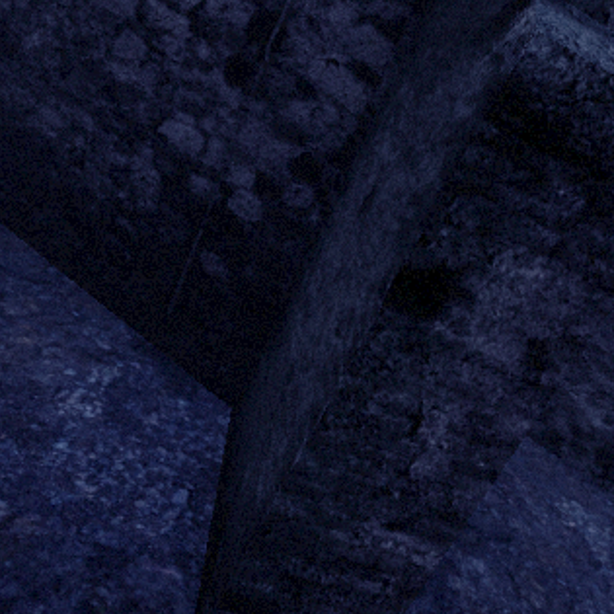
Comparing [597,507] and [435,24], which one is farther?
[597,507]

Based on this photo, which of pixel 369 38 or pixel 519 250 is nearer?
pixel 519 250

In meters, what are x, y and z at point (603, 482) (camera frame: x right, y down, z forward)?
(2.47, 1.45, 5.08)

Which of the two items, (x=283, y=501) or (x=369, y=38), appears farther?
(x=369, y=38)

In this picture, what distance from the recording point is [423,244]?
1.64 meters

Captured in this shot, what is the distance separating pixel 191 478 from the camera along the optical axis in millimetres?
3106

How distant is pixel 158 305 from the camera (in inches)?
156

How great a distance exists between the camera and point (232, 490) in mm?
2718

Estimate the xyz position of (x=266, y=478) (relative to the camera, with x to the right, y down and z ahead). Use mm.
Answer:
(-133, 592, 2223)

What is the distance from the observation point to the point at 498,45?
1.64m

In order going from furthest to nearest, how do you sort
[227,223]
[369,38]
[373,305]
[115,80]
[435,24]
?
[115,80] → [227,223] → [369,38] → [435,24] → [373,305]

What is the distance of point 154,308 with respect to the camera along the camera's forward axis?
13.1 ft

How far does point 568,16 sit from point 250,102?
87.9 inches

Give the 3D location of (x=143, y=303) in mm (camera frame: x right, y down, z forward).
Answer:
(-1016, -36, 4031)

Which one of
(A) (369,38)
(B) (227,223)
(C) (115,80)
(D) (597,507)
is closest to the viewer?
(A) (369,38)

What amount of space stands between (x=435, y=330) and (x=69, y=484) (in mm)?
1826

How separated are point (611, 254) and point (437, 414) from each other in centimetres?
67

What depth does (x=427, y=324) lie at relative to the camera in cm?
174

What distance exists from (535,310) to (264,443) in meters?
1.23

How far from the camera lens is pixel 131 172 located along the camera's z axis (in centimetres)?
396

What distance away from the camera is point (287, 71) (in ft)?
11.0

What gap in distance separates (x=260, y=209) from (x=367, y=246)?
149cm

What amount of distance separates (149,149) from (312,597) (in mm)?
2778
